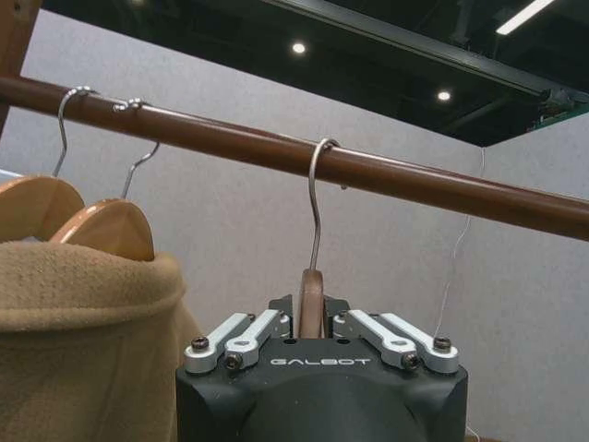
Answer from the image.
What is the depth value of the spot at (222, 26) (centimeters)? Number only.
295.1
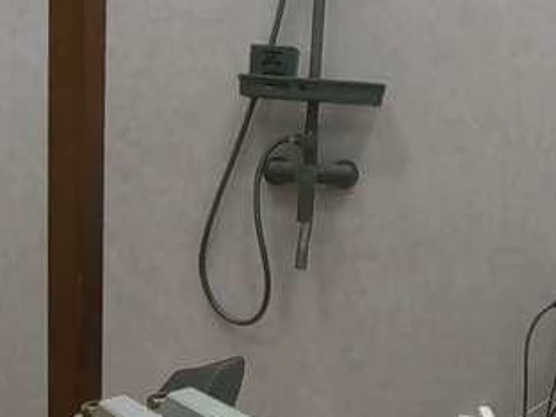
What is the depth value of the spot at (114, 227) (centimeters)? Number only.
152.2
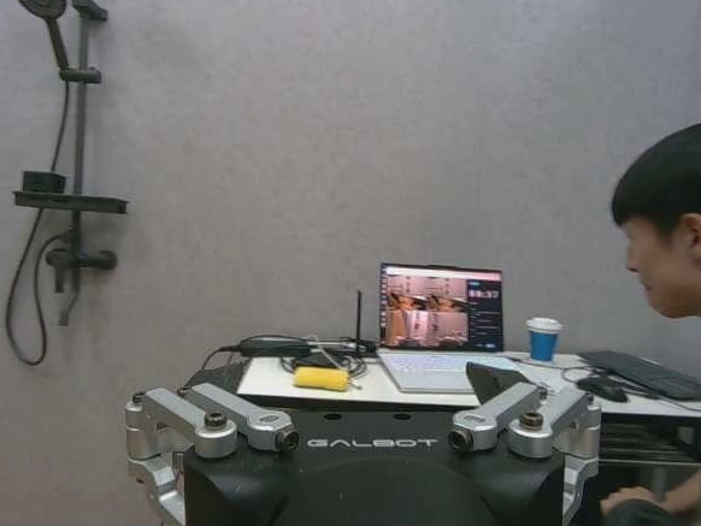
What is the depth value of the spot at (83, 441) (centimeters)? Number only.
141.3
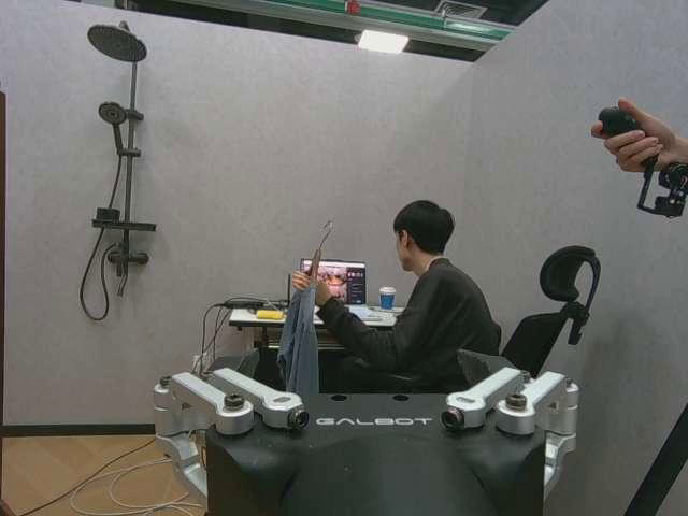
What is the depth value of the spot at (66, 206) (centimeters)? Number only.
208.3
